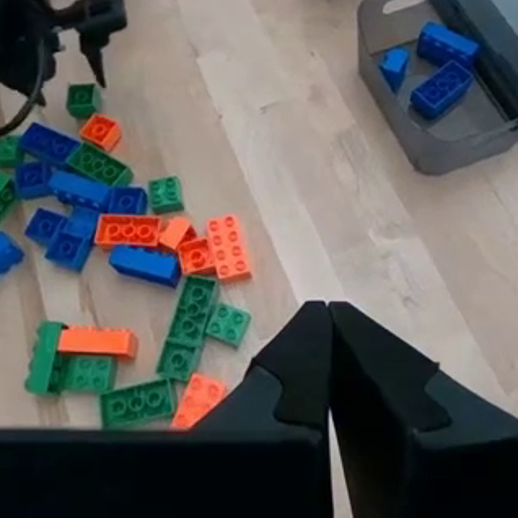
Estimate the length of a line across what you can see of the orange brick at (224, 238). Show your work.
Real span: about 6.7 cm
Edge pixels: (218, 216), (236, 279)
Apparent span = sqrt((236 - 218)^2 + (279 - 216)^2) = 66 px
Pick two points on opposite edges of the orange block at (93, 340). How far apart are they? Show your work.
Real span: about 6.8 cm
Edge pixels: (61, 338), (136, 344)
Apparent span = sqrt((136 - 61)^2 + (344 - 338)^2) = 75 px
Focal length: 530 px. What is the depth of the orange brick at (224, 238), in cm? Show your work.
Distance = focal length * real span / apparent span = 530 * 6.7 / 66 = 53.8 cm
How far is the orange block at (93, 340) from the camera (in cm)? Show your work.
Distance = focal length * real span / apparent span = 530 * 6.8 / 75 = 48.1 cm
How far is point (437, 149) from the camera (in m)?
0.516
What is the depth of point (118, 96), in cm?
62.3
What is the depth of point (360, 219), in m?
0.548
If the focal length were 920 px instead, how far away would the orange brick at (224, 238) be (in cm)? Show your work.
Distance = focal length * real span / apparent span = 920 * 6.7 / 66 = 93.4 cm
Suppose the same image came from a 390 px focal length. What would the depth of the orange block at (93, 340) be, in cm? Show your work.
Distance = focal length * real span / apparent span = 390 * 6.8 / 75 = 35.4 cm
